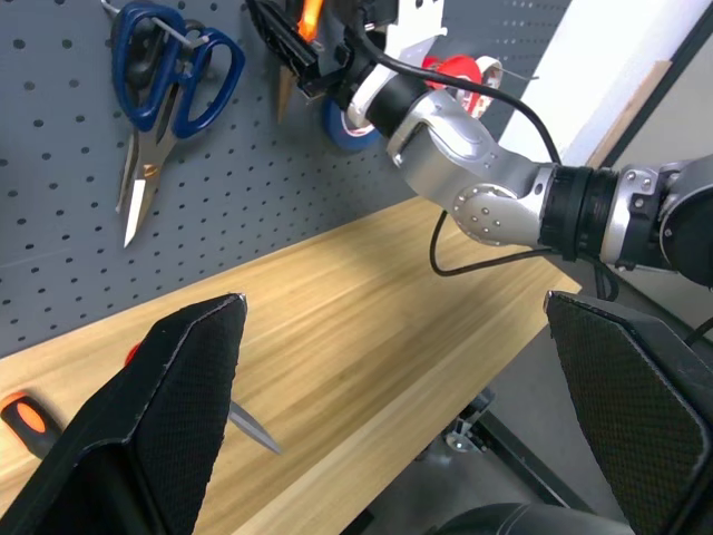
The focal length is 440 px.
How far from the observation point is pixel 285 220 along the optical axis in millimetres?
520

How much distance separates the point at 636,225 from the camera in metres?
0.258

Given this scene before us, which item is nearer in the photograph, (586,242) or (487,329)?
(586,242)

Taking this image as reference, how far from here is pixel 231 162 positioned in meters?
0.402

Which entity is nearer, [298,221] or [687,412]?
[687,412]

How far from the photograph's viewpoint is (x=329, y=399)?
1.390ft

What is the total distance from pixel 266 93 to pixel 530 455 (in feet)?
3.257

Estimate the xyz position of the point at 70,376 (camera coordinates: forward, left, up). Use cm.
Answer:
(37.5, 24.5, -9.2)

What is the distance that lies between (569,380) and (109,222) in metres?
0.367

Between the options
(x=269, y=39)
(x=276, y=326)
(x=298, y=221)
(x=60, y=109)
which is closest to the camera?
(x=60, y=109)

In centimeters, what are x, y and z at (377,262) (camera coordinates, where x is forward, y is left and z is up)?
(58.4, -3.1, 1.0)

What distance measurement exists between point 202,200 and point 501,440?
91.3cm

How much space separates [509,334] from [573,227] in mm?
302

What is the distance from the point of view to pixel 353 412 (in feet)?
1.381

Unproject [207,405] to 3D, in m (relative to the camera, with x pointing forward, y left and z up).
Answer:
(0.079, 0.027, -0.025)

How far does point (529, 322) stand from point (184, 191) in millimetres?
452

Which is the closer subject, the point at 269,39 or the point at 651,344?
the point at 651,344

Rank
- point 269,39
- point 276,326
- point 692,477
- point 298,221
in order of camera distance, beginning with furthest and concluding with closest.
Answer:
1. point 298,221
2. point 276,326
3. point 269,39
4. point 692,477

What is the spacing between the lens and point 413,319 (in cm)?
52.9

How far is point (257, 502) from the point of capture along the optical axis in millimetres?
345

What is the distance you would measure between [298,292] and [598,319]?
44.2 centimetres

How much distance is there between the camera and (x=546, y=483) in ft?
3.197

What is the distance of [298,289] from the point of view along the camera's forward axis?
20.20 inches
